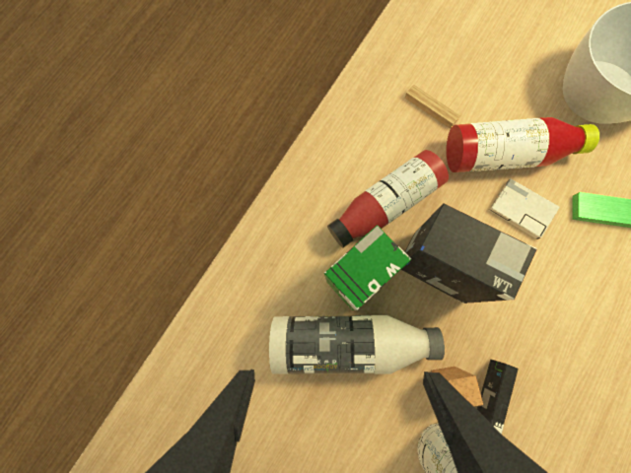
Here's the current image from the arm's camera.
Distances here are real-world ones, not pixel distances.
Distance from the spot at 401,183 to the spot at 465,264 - 11.5cm
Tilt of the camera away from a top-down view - 13°
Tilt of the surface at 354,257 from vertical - 90°
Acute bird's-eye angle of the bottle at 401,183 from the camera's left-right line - 35°
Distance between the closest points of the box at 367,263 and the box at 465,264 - 0.7cm
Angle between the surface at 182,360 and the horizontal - 0°
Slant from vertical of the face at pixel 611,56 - 27°
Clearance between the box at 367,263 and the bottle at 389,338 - 0.5cm
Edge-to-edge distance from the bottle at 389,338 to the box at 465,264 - 3.8cm
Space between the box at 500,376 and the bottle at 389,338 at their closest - 5.4cm
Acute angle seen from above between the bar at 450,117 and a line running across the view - 41°
